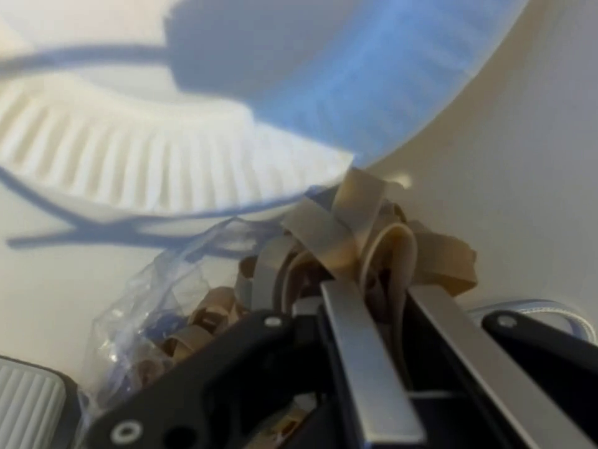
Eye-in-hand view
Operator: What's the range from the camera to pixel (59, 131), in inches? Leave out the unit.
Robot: 6.4
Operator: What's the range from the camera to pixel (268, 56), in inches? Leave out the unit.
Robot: 6.3
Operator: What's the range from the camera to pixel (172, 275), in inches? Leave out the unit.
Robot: 8.8
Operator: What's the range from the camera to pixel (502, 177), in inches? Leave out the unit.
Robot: 7.7
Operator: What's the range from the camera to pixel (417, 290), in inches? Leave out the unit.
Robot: 5.3
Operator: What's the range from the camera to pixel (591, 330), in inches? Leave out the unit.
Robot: 10.3
